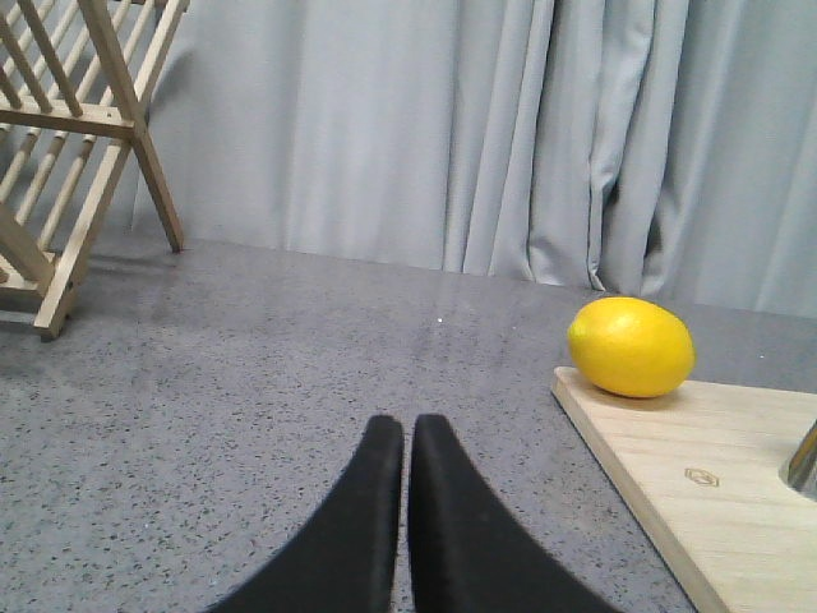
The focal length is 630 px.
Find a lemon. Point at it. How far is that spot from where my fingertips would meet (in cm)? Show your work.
Where the fingertips would meet: at (407, 459), depth ≈ 11.6 cm
Lemon: at (628, 344), depth ≈ 38.8 cm
Ahead = object depth - fingertip depth = 38.8 - 11.6 = 27.2 cm
Right of the fingertips ≈ 13.5 cm
Down from the fingertips ≈ 0.6 cm
Total distance = sqrt(ahead^2 + right^2 + down^2) = sqrt(27.2^2 + 13.5^2 + 0.6^2) = 30.4 cm
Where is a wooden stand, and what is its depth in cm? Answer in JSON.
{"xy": [41, 273], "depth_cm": 42.9}
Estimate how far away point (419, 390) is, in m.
0.433
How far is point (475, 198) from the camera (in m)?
0.761
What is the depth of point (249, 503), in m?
0.289
